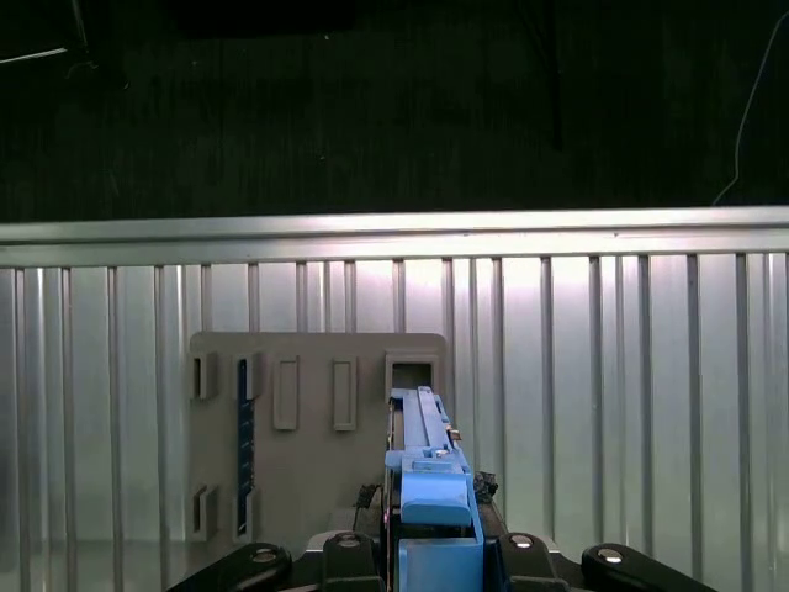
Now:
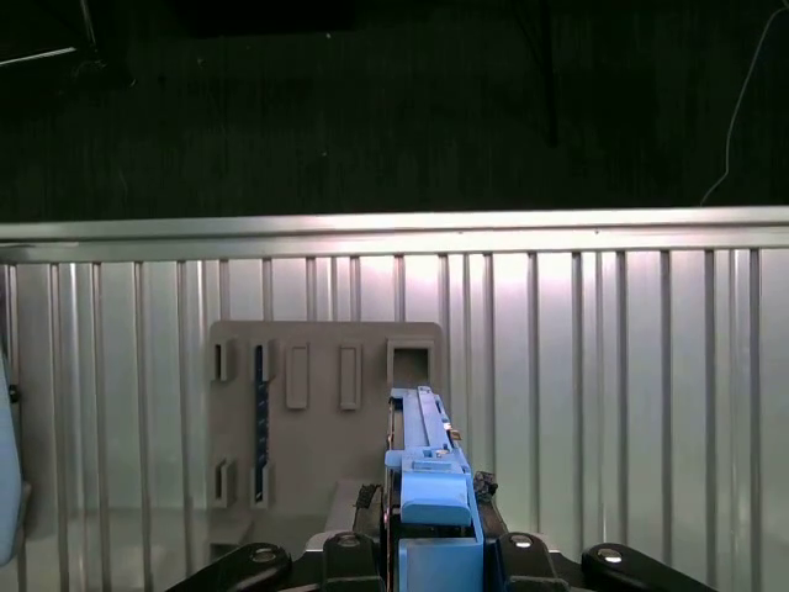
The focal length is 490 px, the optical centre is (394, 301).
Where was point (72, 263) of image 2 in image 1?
[39, 268]
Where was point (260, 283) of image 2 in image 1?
[246, 290]
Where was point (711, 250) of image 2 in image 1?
[743, 254]
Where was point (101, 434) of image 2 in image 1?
[69, 458]
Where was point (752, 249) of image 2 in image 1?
[786, 253]
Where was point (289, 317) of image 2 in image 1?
[277, 328]
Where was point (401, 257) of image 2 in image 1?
[401, 261]
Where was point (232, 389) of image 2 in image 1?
[213, 408]
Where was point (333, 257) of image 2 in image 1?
[326, 261]
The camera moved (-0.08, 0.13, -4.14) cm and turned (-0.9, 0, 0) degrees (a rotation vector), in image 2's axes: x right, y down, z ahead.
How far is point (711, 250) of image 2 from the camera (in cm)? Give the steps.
Same point in image 1: (743, 254)
Lens distortion: small
With the camera's turn undone = (743, 254) rotated by (0.9, 0, 0) degrees = (744, 246)
Disparity in x = 744 - 711 = 33 px
Pixels from centre = 744 - 394 = 350 px
Depth = (focal length × move right - pixels from centre × move ahead) / disparity = (490 × (-0.08) - 350 × (-4.14)) / 33 = (-39.2 - (-1449)) / 33 = 1409.8 / 33 = 42.7 cm
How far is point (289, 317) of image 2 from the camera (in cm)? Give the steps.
Same point in image 1: (277, 328)
Lens distortion: small
With the camera's turn undone = (277, 328) rotated by (0.9, 0, 0) degrees = (277, 320)
Disparity in x = 277 - 289 = -12 px
Pixels from centre = 277 - 394 = -117 px
Depth = (focal length × move right - pixels from centre × move ahead) / disparity = (490 × (-0.08) - (-117) × (-4.14)) / (-12) = (-39.2 - 484.38) / (-12) = -523.58 / (-12) = 43.6 cm
